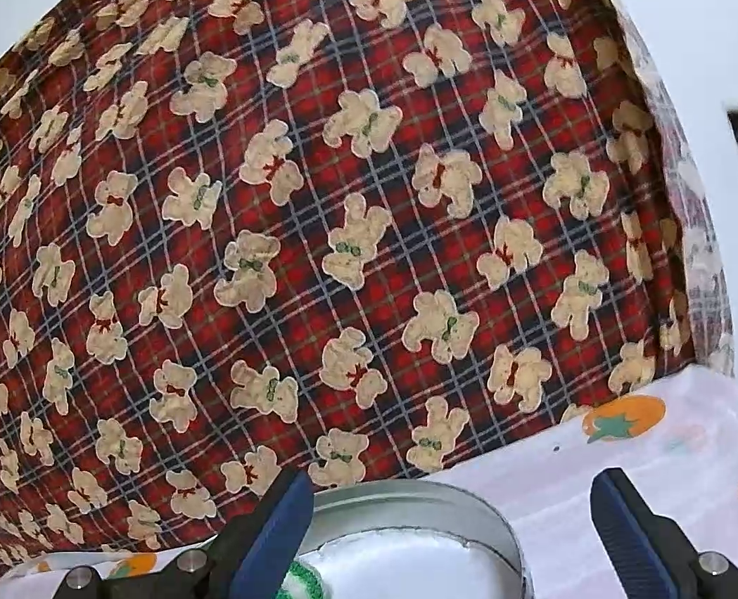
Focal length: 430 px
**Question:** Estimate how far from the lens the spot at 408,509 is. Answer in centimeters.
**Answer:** 29.0 cm.

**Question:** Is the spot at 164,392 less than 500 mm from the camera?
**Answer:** Yes.

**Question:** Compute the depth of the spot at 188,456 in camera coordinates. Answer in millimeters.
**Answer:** 416 mm.

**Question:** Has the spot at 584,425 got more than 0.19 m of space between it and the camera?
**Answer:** Yes.

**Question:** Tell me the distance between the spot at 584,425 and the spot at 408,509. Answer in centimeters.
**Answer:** 21.6 cm.

